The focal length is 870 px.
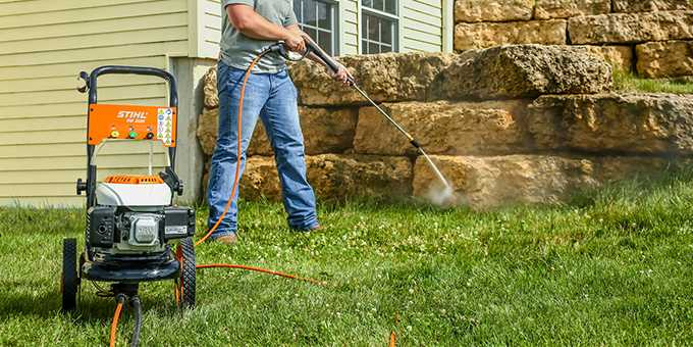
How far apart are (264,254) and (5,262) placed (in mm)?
1409

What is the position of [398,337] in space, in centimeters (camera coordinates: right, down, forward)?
(19, 59, 312)

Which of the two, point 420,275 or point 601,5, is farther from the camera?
point 601,5

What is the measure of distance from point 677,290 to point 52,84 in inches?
276

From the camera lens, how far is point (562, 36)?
33.1ft

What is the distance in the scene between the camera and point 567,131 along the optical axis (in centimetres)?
657

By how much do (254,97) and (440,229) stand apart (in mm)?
1507

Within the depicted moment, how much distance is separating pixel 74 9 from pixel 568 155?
16.9 feet

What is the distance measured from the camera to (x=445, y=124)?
7.02 m

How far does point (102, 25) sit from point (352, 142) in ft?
9.60

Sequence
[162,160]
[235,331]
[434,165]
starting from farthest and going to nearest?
1. [162,160]
2. [434,165]
3. [235,331]

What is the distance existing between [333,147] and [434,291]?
395 centimetres

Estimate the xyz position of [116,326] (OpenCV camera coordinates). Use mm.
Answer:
(-854, 566, 3236)

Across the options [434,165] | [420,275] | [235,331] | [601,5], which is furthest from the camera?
[601,5]

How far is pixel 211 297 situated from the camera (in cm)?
382

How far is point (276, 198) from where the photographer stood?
7766 mm

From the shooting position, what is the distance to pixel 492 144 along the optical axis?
6.86m

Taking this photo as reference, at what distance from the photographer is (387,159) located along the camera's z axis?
7281 mm

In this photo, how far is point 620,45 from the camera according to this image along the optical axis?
9.43 meters

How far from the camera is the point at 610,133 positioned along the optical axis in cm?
644

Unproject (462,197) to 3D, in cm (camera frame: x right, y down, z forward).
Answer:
(91, 19, 684)

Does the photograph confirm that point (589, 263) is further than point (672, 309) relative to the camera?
Yes

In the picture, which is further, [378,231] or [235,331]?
[378,231]
